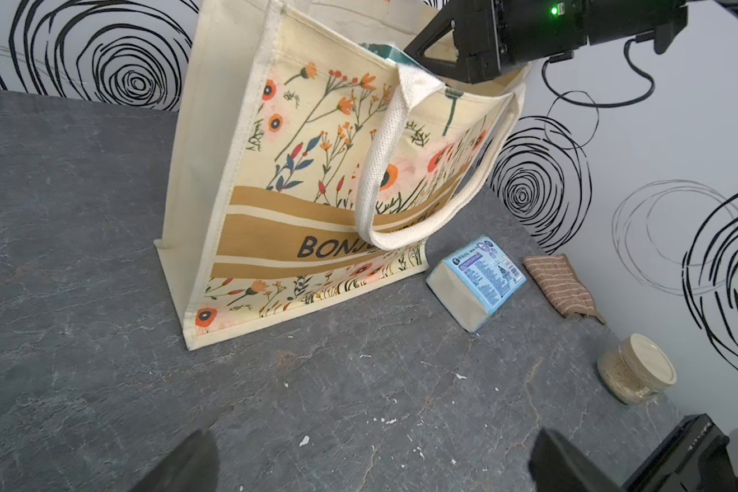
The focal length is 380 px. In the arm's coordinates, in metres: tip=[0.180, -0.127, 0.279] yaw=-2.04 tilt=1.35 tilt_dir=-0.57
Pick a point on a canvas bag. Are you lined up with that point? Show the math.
Canvas bag: pixel (245, 215)
Where the gripper would land if it went straight down: below the image
Gap right in the image ≈ -0.059 m
Gap up in the image ≈ 0.191 m
Image right, in the arm's axes = (cos(yaw), sin(yaw)) = (cos(-2.04), sin(-2.04)) = (-0.452, -0.892)
Image up, in the arm's axes = (-sin(yaw), cos(yaw)) = (0.892, -0.452)
Move = gap right · image right + gap up · image up = -0.059 · (-0.452, -0.892) + 0.191 · (0.892, -0.452) = (0.197, -0.034) m
Target = tip + move = (0.180, -0.127) + (0.197, -0.034) = (0.377, -0.161) m
Distance to move = √(0.197² + (-0.034)²) = 0.200 m
Lined up (within 0.02 m)? 0.200 ≥ 0.02, so no
